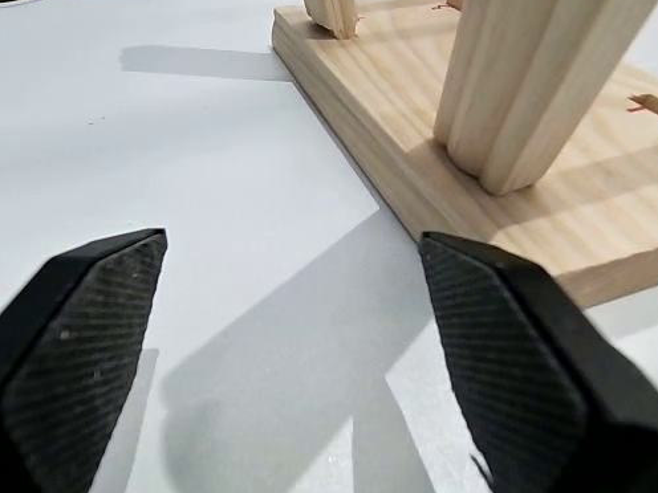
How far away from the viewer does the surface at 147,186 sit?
17.1 cm.
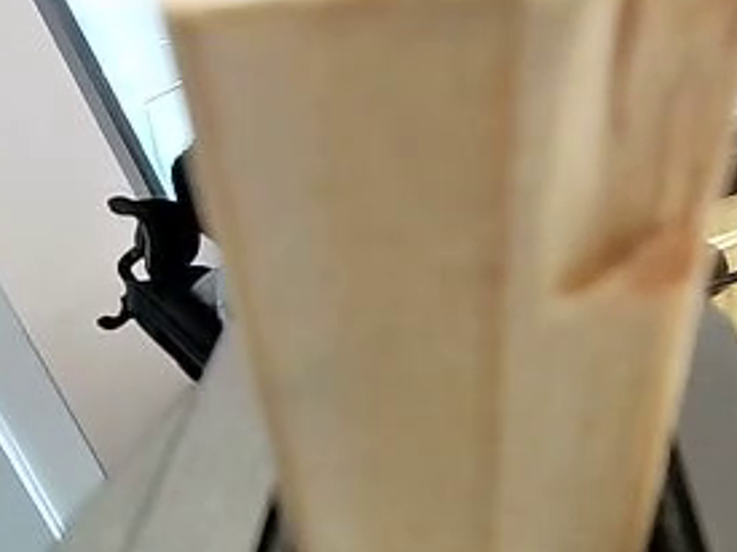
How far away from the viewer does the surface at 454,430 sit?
5.4 cm.
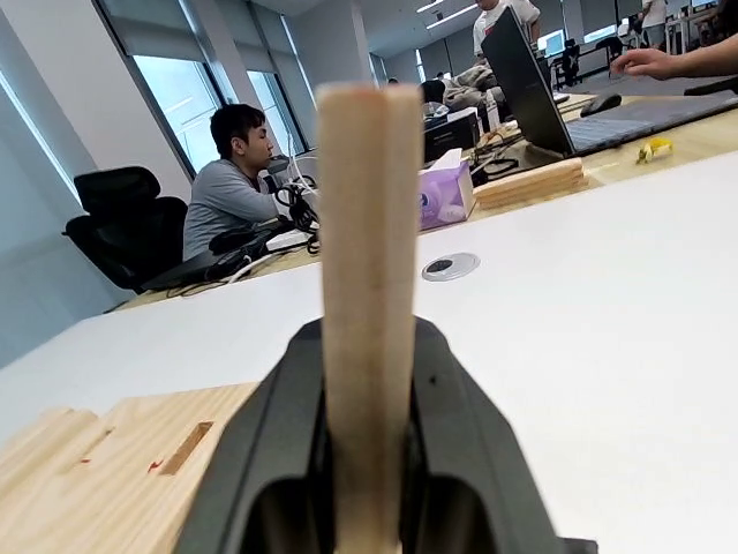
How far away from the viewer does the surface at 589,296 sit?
23.4 cm.
